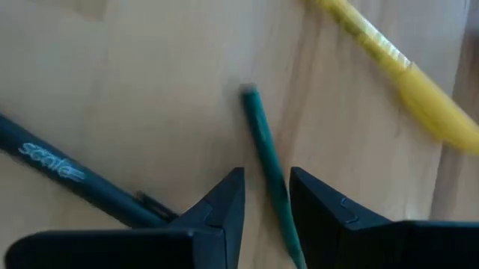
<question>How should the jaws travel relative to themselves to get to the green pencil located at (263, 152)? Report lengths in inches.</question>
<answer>0.1 inches to the left, 0.4 inches up, 0.1 inches forward.</answer>
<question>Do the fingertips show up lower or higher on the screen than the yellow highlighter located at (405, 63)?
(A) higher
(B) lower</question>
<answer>(B)</answer>
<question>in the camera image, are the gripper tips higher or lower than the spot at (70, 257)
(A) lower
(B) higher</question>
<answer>(B)</answer>
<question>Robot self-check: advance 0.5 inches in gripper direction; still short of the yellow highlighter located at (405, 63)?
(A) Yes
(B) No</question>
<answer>(A)</answer>
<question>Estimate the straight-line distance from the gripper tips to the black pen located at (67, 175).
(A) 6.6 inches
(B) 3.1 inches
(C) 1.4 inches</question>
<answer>(B)</answer>
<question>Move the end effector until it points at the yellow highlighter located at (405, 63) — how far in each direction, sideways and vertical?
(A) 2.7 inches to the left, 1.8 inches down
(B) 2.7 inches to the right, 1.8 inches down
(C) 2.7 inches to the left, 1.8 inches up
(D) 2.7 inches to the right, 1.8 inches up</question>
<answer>(D)</answer>
